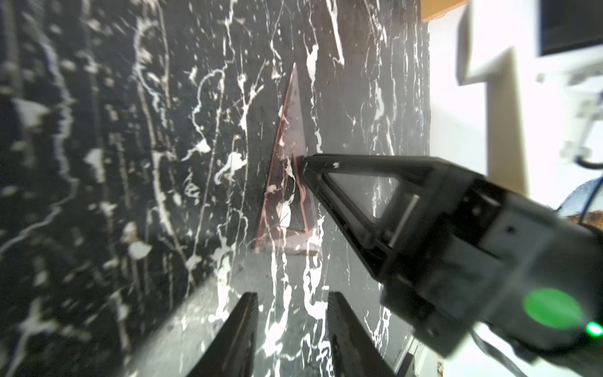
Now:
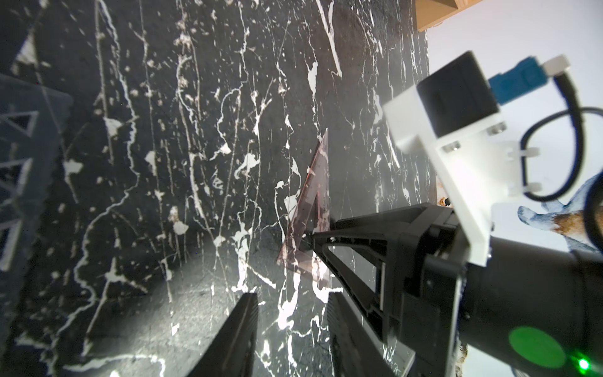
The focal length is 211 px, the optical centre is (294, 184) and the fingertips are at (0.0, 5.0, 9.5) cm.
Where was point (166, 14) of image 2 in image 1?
out of view
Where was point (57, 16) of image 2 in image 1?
out of view
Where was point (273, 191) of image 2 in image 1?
[262, 197]
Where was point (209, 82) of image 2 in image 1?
[183, 58]
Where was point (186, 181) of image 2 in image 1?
[147, 189]
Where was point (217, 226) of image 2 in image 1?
[191, 243]
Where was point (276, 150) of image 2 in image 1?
[267, 147]
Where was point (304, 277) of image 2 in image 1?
[295, 294]
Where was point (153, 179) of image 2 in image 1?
[98, 187]
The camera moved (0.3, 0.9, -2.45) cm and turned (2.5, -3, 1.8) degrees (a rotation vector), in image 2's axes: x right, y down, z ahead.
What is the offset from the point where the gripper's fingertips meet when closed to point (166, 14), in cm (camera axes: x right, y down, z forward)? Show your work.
Same point in image 1: out of view, so can't triangulate
Depth ≈ 11.0 cm
Right of the camera ≈ -6.7 cm
Down from the camera ≈ -8.3 cm
Offset = (right, down, depth) - fingertips = (-6.7, -8.3, 11.0) - (0.0, 5.0, 9.5) = (-6.7, -13.3, 1.5) cm
Is that point where the fingertips would close? no
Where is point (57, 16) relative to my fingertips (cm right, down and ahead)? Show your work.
Same point in image 1: out of view, so can't triangulate
Depth ≈ 8.3 cm
Right of the camera ≈ -9.4 cm
Down from the camera ≈ -6.3 cm
Offset = (right, down, depth) - fingertips = (-9.4, -6.3, 8.3) - (0.0, 5.0, 9.5) = (-9.4, -11.3, -1.2) cm
Is that point where the fingertips would close? no
